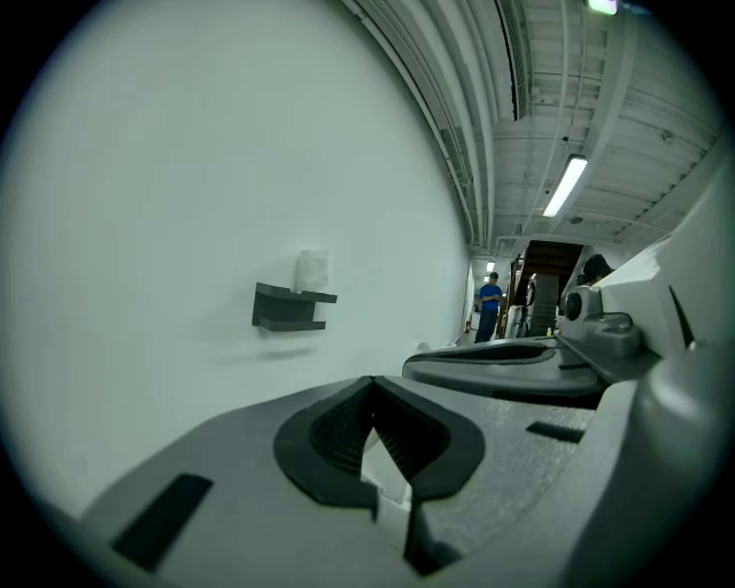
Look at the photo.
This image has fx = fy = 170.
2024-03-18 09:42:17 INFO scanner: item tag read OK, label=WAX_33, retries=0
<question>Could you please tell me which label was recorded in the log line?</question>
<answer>WAX_33</answer>
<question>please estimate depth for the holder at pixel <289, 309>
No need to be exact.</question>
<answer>428 millimetres.</answer>
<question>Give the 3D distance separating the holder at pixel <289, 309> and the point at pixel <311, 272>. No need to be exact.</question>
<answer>125 millimetres.</answer>
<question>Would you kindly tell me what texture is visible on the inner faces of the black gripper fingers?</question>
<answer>Fine ridges</answer>
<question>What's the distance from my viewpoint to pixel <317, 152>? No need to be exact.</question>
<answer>420 millimetres.</answer>
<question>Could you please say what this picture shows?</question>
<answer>A fisheye view past a gripper shows a pale wall with a dark holder on it, and a room with pipes along the ceiling and a person in a blue top in the background.</answer>
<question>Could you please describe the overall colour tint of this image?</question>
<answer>A slightly greenish tint</answer>
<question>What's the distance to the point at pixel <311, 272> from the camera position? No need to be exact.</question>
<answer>383 millimetres.</answer>
